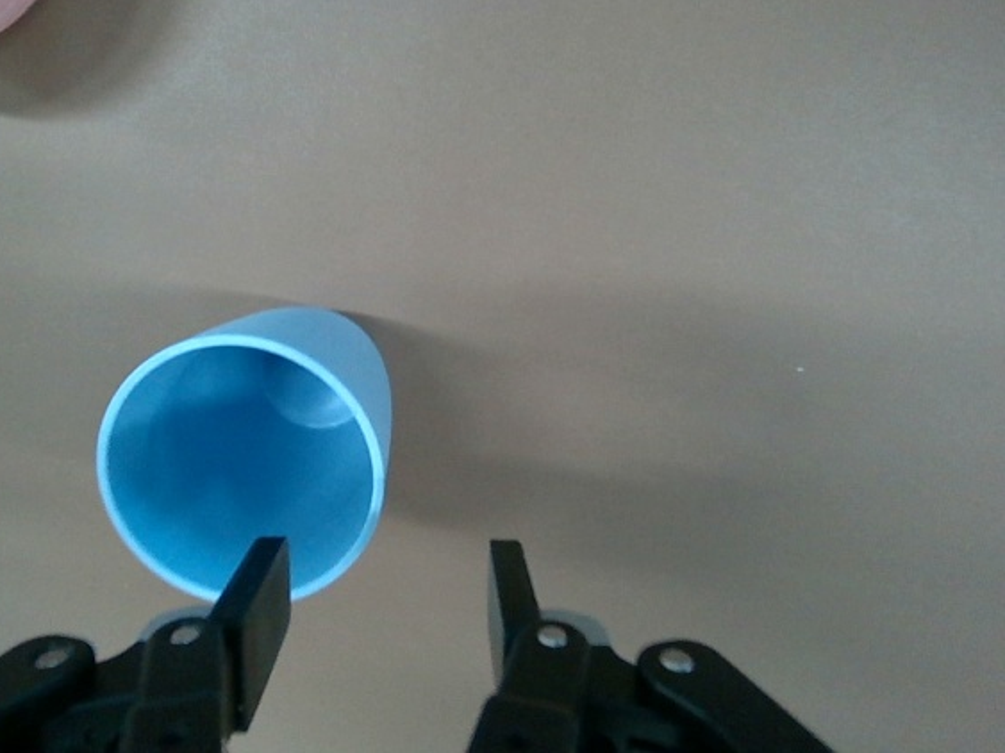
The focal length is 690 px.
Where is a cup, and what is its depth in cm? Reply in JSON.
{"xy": [249, 432], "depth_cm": 26.8}
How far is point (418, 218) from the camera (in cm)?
27.5
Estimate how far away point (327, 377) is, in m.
0.180
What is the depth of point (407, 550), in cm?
30.5
